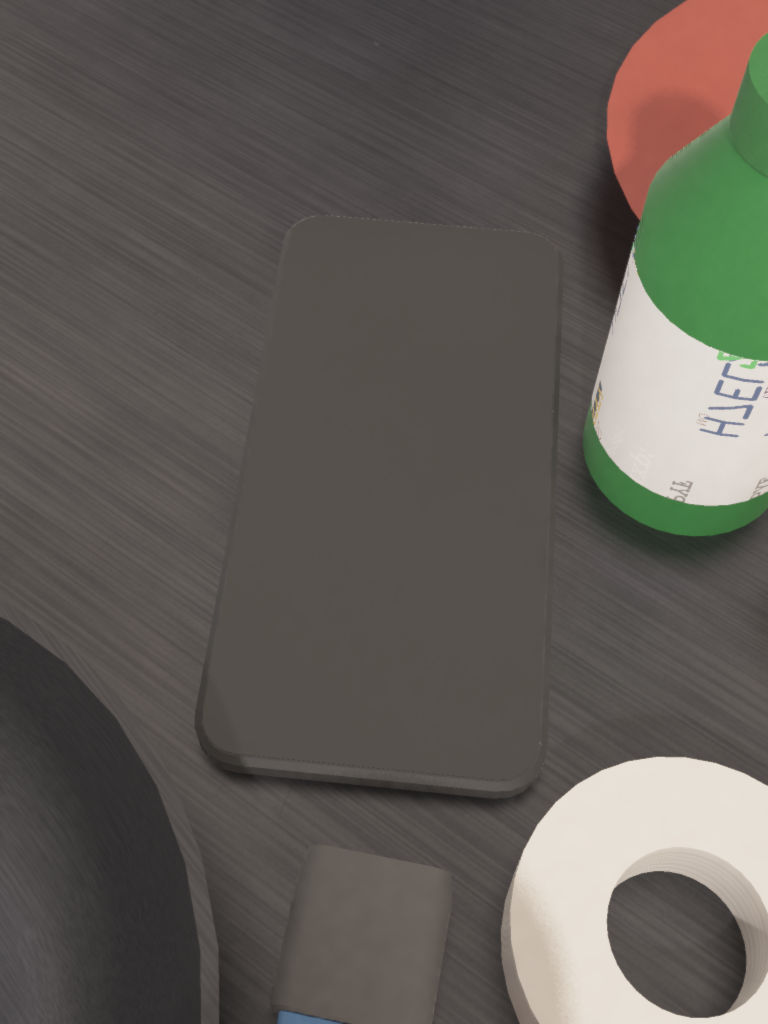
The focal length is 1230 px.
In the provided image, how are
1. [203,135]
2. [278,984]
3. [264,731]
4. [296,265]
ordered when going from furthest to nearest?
1. [203,135]
2. [296,265]
3. [264,731]
4. [278,984]

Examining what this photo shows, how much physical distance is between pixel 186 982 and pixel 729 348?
155mm

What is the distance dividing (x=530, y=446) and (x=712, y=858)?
108mm

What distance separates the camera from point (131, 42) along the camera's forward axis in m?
0.39

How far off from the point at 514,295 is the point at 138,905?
0.606 feet

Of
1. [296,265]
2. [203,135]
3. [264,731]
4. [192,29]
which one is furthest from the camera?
[192,29]

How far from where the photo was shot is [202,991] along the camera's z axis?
0.20 m

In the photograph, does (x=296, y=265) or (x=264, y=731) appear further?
(x=296, y=265)

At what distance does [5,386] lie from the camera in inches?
12.75

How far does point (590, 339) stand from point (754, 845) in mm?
145

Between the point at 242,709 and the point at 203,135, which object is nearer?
the point at 242,709

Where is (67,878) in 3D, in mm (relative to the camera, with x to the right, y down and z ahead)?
(-63, 73, 244)

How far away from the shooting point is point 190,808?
26.8 centimetres

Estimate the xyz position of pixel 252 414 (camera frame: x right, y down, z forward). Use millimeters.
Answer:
(-33, -25, 312)

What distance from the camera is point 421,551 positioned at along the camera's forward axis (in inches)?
11.46

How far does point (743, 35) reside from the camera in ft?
1.24

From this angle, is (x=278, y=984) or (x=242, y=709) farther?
(x=242, y=709)

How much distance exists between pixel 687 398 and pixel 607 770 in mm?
80

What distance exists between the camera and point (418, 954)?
243mm

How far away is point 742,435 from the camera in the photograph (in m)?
0.27

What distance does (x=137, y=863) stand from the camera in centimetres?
23.0

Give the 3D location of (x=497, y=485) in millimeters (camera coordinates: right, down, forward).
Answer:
(28, -6, 301)

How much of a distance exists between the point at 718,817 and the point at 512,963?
5.1 centimetres
